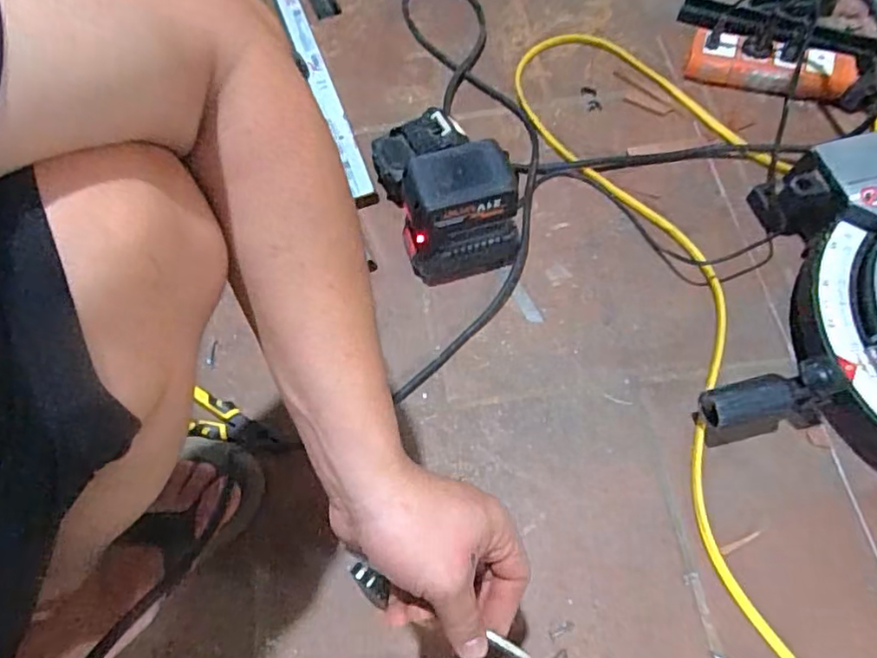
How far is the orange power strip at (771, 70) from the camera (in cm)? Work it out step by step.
Edges: (688, 54), (856, 82)
Physical size ~ 22.2 cm
Size in the image = sqrt((856 - 688)**2 + (82 - 54)**2) = 170 px
Focal length ~ 600 px
Depth = focal length * physical size / size in the image = 600 * 22.2 / 170 = 78.4 cm
